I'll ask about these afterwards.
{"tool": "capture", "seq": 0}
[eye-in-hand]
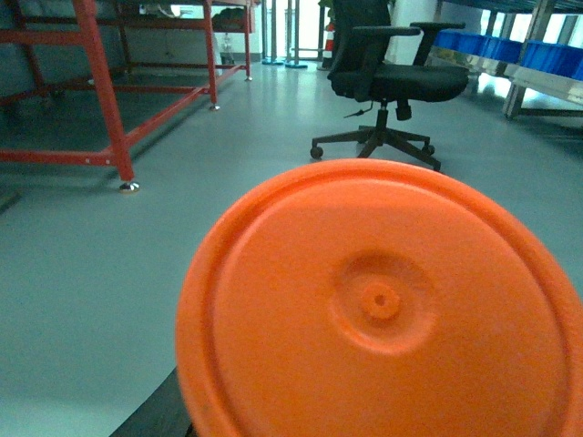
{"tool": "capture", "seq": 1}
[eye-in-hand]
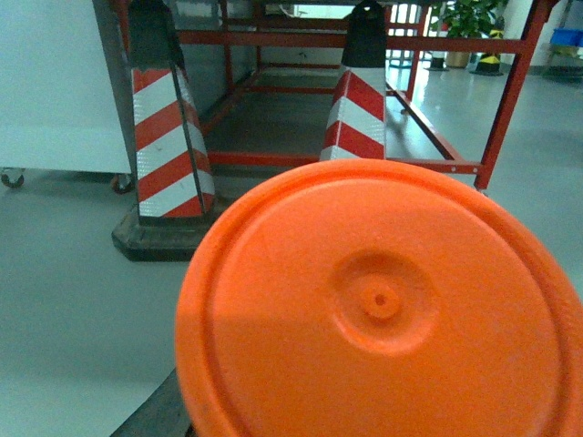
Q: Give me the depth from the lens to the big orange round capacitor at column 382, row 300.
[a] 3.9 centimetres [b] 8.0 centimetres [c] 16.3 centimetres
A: b
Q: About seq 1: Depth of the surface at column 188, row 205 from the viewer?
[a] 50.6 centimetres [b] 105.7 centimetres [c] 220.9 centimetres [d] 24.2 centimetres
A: b
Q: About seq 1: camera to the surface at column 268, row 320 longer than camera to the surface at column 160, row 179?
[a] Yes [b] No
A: b
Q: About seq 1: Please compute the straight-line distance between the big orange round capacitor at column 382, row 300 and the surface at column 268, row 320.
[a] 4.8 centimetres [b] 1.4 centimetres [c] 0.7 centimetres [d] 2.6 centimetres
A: d
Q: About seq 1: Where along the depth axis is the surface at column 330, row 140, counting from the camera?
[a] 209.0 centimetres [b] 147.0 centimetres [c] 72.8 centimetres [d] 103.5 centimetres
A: d
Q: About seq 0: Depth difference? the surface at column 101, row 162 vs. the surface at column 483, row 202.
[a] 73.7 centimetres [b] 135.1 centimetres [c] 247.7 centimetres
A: b
